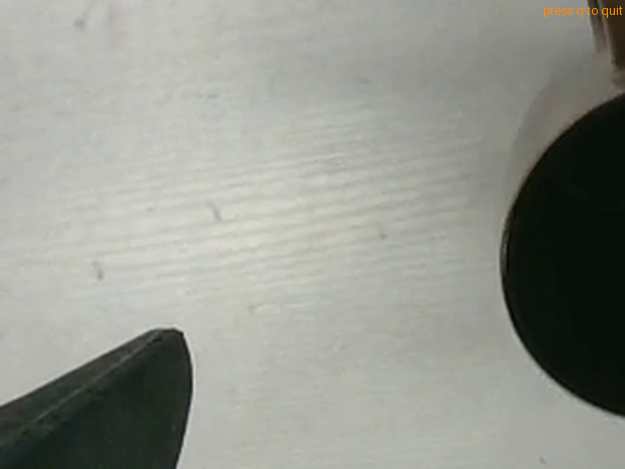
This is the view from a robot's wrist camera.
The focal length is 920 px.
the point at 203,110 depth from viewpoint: 246 millimeters
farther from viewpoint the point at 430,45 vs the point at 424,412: the point at 424,412
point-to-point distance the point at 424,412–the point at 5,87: 144 millimeters
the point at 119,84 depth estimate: 247 millimeters
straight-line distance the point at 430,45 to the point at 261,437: 128 millimeters
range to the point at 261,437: 280 millimeters
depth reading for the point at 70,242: 266 millimeters
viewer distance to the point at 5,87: 252 millimeters
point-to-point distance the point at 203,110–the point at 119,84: 22 millimeters
